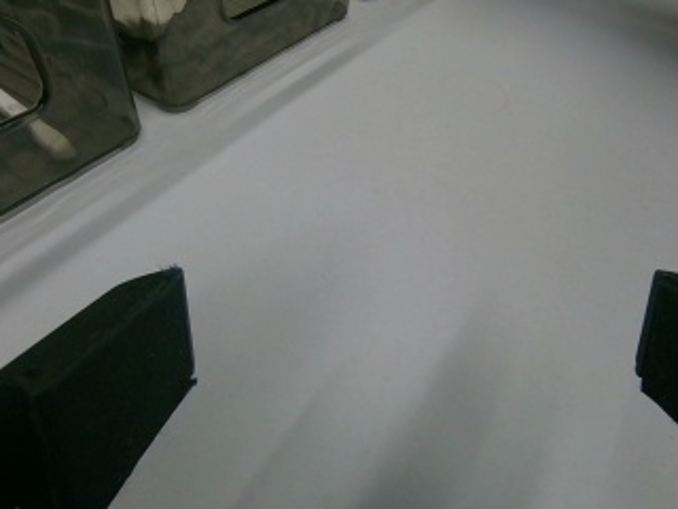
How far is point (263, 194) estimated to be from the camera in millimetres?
193

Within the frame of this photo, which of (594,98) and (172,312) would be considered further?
(594,98)

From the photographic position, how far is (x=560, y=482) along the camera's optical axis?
13.3 centimetres

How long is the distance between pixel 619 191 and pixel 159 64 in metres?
0.222

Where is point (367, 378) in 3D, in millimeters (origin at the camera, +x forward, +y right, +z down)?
(148, 9, 40)

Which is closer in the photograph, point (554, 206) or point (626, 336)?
point (626, 336)

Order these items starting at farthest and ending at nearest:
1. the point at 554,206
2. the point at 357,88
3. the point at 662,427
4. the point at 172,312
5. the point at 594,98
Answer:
1. the point at 594,98
2. the point at 357,88
3. the point at 554,206
4. the point at 662,427
5. the point at 172,312

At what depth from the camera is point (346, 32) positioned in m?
0.286

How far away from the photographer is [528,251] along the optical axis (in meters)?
0.189

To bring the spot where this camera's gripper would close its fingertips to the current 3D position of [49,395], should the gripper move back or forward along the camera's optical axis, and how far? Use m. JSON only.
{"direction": "back", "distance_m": 0.056}

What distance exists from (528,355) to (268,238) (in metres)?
0.105

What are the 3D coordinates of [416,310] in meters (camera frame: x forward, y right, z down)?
(0.165, 0.028, 0.020)

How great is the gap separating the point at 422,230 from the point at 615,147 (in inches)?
5.45

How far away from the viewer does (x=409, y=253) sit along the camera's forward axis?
181mm

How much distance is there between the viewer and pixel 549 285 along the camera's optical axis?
0.179 metres

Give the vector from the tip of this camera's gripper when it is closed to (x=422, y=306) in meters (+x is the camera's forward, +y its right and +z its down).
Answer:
(0.054, 0.013, 0.011)

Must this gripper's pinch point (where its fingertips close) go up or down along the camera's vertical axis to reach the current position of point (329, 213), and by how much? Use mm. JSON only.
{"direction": "up", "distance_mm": 25}

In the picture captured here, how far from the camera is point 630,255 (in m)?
0.193

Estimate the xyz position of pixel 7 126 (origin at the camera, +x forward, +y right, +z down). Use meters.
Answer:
(0.155, -0.106, -0.041)

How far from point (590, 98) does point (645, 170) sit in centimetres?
6.5

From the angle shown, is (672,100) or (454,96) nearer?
(454,96)

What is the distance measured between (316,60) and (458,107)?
0.084 m

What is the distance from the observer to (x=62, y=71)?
0.161 metres

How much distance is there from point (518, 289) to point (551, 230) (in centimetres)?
4.1

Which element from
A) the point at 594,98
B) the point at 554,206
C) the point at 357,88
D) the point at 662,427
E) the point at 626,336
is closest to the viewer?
the point at 662,427

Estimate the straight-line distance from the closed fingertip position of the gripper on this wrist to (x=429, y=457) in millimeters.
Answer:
58

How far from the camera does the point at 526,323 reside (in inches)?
6.55
